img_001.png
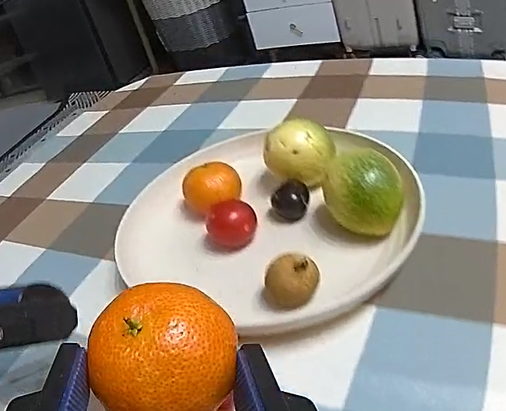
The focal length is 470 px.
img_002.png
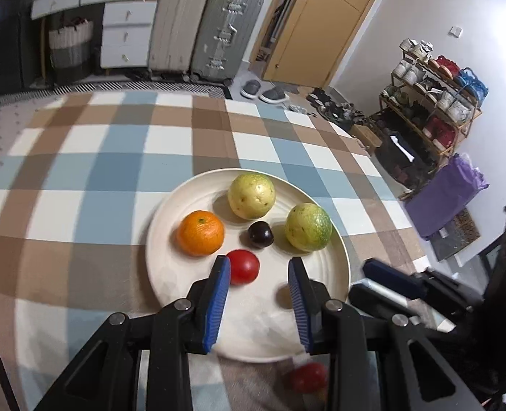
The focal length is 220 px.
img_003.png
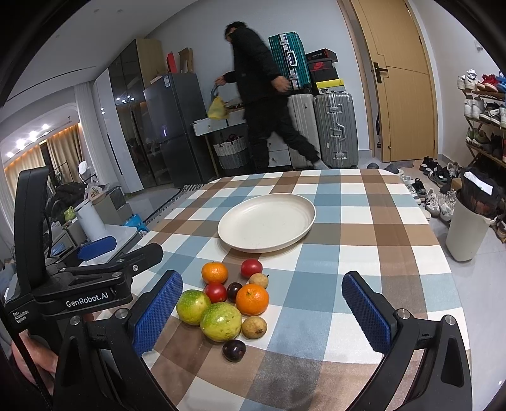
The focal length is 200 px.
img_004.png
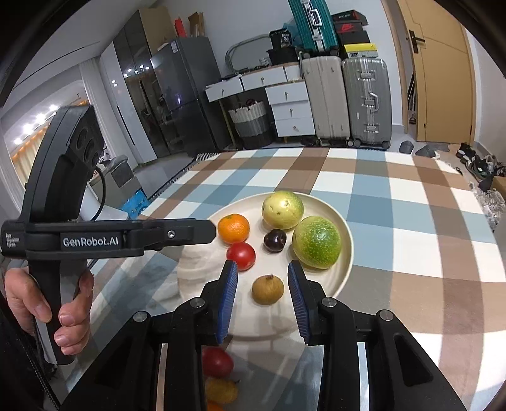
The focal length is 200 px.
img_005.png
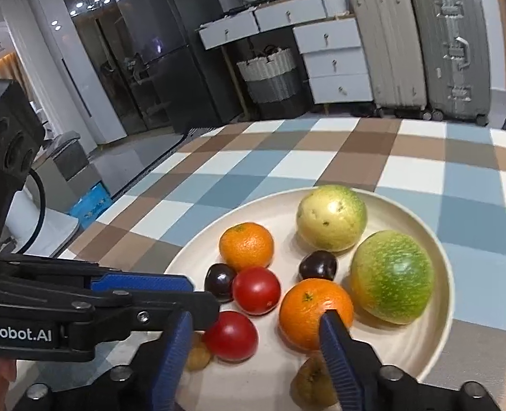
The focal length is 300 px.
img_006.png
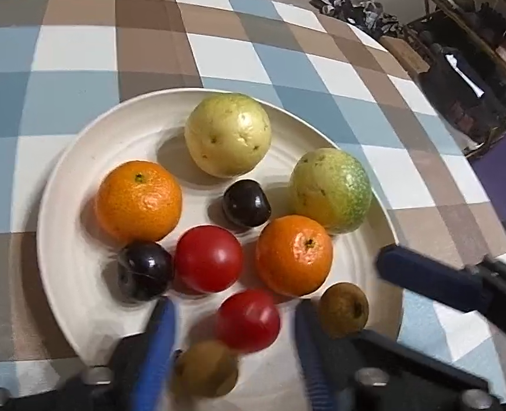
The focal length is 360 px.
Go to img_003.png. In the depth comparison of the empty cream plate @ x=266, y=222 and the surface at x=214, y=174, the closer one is the empty cream plate @ x=266, y=222.
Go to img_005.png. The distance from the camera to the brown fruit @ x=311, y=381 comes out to 0.125 m.
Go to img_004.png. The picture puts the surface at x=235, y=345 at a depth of 0.154 m.
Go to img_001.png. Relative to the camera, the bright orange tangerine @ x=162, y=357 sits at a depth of 0.105 m.
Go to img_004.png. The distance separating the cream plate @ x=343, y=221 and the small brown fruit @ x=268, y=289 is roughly 0.110 m.
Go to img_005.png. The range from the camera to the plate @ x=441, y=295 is 0.137 m.
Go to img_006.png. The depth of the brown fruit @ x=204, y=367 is 0.127 m.
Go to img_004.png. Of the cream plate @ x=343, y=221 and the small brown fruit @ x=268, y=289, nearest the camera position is the small brown fruit.
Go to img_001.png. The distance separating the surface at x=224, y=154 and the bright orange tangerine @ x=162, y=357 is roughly 0.281 m.
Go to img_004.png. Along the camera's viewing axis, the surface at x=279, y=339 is 0.151 m out.
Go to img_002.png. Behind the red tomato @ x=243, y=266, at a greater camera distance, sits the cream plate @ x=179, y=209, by 0.030 m.
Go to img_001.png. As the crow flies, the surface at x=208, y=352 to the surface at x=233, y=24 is 1.985 m.
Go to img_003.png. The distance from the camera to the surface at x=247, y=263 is 0.286 m.
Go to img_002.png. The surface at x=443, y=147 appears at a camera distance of 0.965 m.
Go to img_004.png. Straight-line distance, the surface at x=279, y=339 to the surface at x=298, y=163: 0.342 m.
